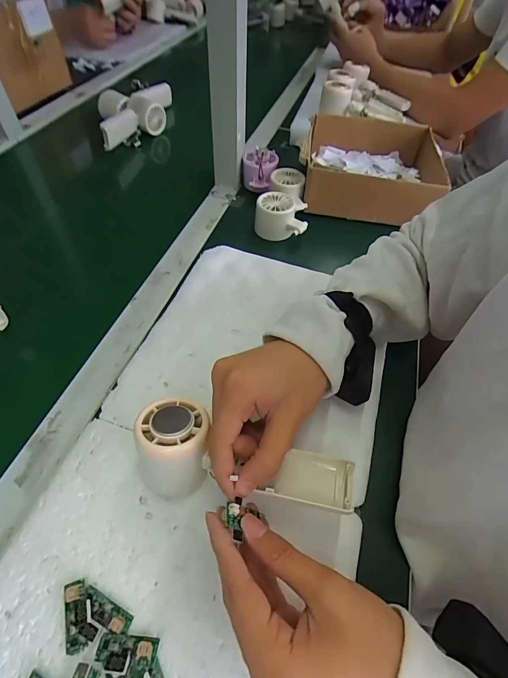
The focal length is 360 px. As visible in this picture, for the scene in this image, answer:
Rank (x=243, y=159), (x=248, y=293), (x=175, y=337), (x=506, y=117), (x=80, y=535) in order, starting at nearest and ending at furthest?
(x=80, y=535)
(x=175, y=337)
(x=248, y=293)
(x=243, y=159)
(x=506, y=117)

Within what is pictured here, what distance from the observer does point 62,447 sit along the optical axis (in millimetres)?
319

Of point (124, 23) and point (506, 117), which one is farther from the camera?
point (124, 23)

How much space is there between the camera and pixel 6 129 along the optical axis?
62.6 centimetres

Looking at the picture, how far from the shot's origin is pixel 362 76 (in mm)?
730

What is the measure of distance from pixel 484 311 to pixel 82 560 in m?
0.328

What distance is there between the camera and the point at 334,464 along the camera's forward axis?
27.3 centimetres

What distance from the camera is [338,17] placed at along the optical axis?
2.555ft

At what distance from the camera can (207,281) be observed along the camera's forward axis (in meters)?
0.441

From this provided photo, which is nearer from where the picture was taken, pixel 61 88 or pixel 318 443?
pixel 318 443

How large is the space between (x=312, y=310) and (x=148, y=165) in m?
0.601

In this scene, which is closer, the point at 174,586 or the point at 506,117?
the point at 174,586

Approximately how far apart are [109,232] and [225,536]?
37.12 inches

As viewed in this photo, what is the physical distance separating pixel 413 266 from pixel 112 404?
316 mm

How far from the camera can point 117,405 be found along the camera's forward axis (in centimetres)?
33.5

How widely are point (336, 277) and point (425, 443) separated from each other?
16.2cm

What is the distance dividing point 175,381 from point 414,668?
0.878 ft

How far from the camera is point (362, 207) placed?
0.536 meters

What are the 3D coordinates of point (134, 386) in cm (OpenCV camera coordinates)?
(-11.7, 4.6, 34.9)

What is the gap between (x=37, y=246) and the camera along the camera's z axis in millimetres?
701

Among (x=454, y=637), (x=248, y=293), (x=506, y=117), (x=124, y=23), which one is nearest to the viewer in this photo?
(x=454, y=637)

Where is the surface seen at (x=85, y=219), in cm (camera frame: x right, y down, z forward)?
(-44.9, -31.7, 94.9)

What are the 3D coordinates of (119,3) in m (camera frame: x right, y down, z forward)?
(-0.320, -0.797, 0.846)
